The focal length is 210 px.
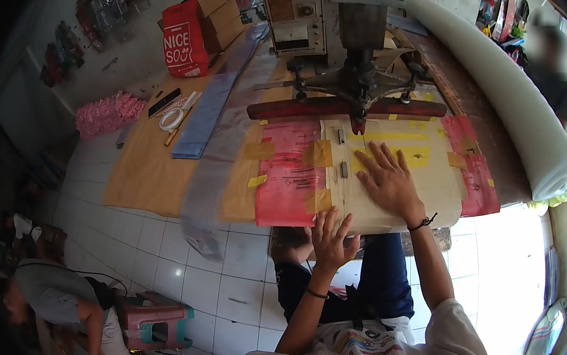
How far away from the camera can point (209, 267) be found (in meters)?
1.206

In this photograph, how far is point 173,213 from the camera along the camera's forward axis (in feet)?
1.447

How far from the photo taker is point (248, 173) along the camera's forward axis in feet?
1.510

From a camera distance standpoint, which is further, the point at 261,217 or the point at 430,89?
the point at 430,89

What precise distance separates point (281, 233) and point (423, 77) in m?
1.108

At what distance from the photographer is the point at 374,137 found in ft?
1.473

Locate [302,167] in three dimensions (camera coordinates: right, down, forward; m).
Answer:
(0.041, -0.020, 0.445)

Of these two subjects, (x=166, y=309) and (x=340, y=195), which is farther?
(x=166, y=309)

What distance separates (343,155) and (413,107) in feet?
0.681

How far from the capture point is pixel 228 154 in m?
0.499

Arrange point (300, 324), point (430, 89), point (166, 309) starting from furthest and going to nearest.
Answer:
point (166, 309)
point (430, 89)
point (300, 324)

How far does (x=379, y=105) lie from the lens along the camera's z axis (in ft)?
1.375

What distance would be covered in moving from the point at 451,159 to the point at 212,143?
61.2 centimetres

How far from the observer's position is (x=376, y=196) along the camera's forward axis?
36.8 centimetres

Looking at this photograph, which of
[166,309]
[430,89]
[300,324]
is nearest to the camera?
[300,324]

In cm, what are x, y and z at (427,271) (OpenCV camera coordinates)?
(26.9, 17.6, 29.1)

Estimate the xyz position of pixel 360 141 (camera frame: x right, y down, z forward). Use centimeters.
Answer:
(17.8, -8.3, 45.2)

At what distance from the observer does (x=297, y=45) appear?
52.8cm

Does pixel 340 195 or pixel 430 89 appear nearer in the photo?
pixel 340 195

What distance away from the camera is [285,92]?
584mm

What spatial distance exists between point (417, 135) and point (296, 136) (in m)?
0.305

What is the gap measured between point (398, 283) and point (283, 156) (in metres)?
0.426

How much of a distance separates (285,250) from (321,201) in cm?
44.5
